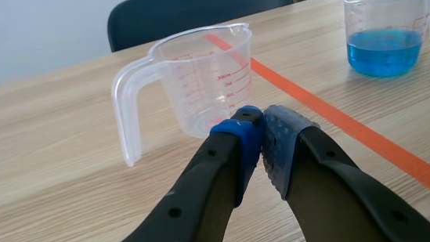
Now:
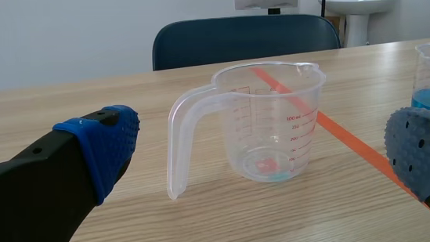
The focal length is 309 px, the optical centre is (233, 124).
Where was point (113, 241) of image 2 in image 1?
[79, 211]
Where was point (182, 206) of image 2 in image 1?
[140, 171]
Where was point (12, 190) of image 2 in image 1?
on the gripper
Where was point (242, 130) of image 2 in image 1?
[181, 94]
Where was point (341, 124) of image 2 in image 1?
[287, 77]
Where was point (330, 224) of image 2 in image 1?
hidden
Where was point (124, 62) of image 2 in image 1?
[87, 48]
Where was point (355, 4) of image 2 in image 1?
out of view
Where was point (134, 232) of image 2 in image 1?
[98, 200]
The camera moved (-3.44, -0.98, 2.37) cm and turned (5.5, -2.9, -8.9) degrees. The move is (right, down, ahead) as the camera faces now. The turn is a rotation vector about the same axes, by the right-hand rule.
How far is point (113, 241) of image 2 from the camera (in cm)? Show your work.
Match in image 1: (79, 211)
Lens distortion: small
Without the rotation = (79, 211) rotated by (-5.5, 2.9, 8.9) degrees = (80, 217)
Shift in x = 80 − 113 = -33 px
Pixels from centre = 80 − 233 = -153 px
Depth = (focal length × move right − pixels from centre × move ahead) / shift = (309 × (-3.44) − (-153) × 2.37) / (-33) = (-1062.96 − (-362.61)) / (-33) = -700.35 / (-33) = 21.2 cm
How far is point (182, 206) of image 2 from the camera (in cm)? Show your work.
Match in image 1: (140, 171)
Lens distortion: small
Without the rotation = (140, 171) rotated by (-5.5, 2.9, 8.9) degrees = (147, 187)
Shift in x = 147 − 182 = -35 px
Pixels from centre = 147 − 233 = -86 px
Depth = (focal length × move right − pixels from centre × move ahead) / shift = (309 × (-3.44) − (-86) × 2.37) / (-35) = (-1062.96 − (-203.82)) / (-35) = -859.14 / (-35) = 24.5 cm
